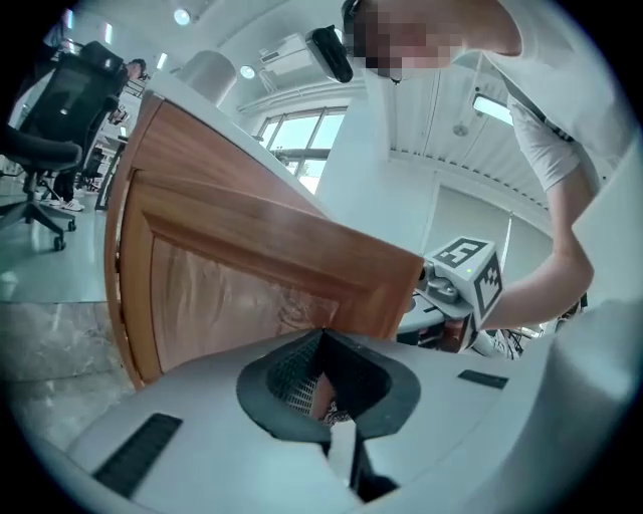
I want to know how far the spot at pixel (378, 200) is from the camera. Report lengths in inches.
approximately 111.5 in
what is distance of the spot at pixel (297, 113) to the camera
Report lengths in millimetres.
approximately 4191 mm
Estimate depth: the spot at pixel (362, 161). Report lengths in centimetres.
approximately 296.8 cm
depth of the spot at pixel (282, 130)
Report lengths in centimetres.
approximately 435.3 cm
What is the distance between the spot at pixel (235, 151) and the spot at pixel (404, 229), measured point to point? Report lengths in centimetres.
approximately 301.1 cm
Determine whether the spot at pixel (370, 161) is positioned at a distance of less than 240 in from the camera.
yes
